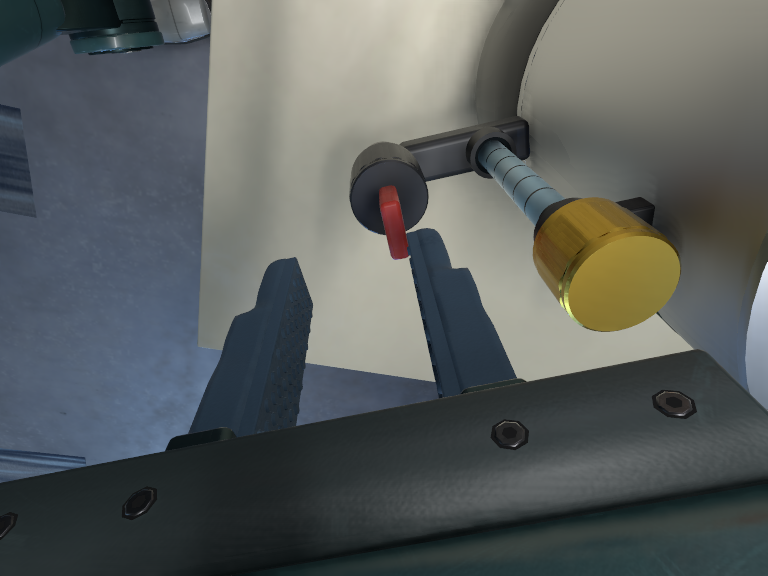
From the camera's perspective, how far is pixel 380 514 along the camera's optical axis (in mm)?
53

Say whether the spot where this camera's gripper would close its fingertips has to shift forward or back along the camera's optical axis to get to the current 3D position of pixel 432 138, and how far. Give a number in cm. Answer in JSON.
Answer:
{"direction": "forward", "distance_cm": 9.4}

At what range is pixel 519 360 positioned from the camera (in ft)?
1.52

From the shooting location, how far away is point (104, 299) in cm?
129.0

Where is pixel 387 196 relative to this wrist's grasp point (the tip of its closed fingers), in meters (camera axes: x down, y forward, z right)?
(-0.031, 0.032, 0.010)

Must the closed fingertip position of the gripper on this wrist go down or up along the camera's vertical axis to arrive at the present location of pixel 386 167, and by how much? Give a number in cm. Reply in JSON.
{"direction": "up", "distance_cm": 4.8}

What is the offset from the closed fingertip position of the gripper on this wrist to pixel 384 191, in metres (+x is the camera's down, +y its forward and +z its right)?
(-0.036, 0.044, 0.009)

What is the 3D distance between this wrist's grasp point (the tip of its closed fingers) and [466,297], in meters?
0.05

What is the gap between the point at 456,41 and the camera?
312mm

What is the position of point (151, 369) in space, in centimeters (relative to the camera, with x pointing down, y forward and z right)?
(25.7, 142.7, -73.2)

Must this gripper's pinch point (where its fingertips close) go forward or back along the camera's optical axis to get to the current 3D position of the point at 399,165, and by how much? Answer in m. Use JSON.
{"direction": "forward", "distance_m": 0.052}

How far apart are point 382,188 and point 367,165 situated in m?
0.01

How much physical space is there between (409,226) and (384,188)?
26 millimetres

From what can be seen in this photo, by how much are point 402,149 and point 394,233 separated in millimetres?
67

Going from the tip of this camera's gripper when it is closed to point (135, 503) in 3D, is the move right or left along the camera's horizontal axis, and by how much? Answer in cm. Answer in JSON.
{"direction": "left", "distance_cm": 2.5}

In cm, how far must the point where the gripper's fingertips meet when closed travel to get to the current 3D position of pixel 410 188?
7.3

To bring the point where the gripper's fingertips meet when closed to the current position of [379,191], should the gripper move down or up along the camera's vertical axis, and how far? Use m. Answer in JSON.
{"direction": "up", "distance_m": 0.037}

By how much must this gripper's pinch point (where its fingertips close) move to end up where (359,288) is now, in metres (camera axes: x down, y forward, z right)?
(0.007, 0.256, -0.013)

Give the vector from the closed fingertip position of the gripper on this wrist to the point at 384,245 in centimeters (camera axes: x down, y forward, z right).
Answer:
(-3.0, 23.6, 0.9)

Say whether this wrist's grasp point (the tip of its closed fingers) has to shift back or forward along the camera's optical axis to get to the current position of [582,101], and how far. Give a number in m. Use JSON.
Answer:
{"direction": "forward", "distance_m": 0.031}
